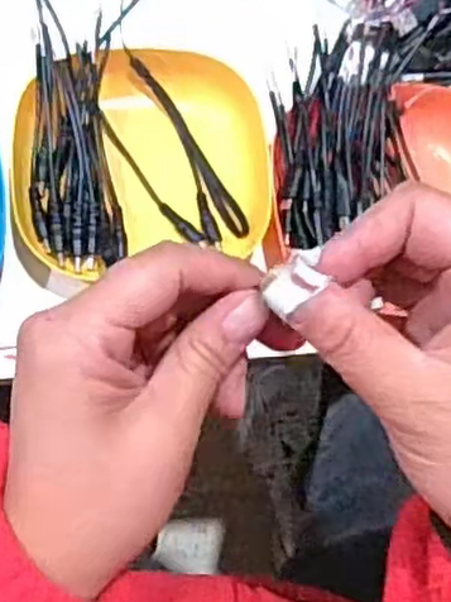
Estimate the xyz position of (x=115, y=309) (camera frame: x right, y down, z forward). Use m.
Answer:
(-0.033, 0.002, 0.251)

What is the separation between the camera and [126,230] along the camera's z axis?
1.499ft

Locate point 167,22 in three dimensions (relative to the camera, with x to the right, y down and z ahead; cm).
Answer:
(-3.4, -16.5, 48.7)

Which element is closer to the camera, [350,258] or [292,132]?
[350,258]

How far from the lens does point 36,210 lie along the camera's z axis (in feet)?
1.453

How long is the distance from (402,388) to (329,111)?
0.810 feet

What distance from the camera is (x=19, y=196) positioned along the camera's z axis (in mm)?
438

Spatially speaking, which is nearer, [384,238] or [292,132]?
[384,238]

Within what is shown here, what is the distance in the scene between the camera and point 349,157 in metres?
0.469

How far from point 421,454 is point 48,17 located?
324mm

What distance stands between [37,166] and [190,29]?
0.403 feet

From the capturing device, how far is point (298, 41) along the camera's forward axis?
471mm

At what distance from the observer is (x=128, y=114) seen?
0.487 meters

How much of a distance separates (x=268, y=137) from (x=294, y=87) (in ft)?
0.105

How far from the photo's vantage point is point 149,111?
48.7 centimetres

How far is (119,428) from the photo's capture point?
0.826ft

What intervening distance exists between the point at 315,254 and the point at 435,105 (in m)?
0.261

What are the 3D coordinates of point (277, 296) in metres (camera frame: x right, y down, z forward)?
(0.016, -0.002, 0.261)

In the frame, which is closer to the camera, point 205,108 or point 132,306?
point 132,306

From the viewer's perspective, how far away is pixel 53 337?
9.72 inches

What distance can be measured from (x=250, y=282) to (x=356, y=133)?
22.7cm
